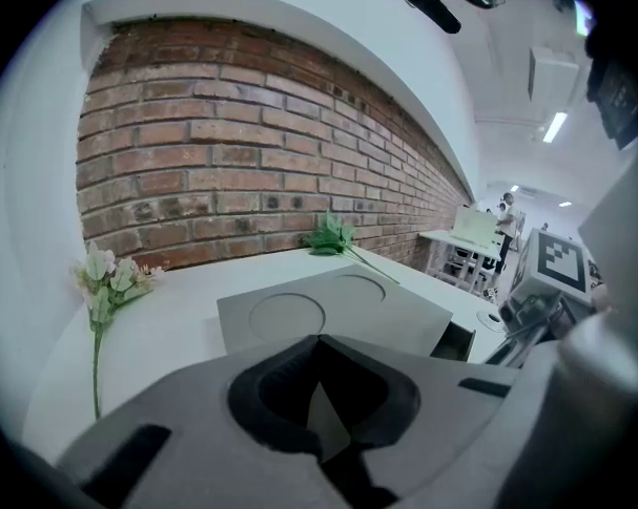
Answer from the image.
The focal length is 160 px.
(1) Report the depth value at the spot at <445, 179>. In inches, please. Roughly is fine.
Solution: That's 49 inches.
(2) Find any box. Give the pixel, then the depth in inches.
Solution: <337, 311>, 7 inches
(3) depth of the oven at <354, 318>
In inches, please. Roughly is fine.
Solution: I don't see the oven anywhere in the frame.
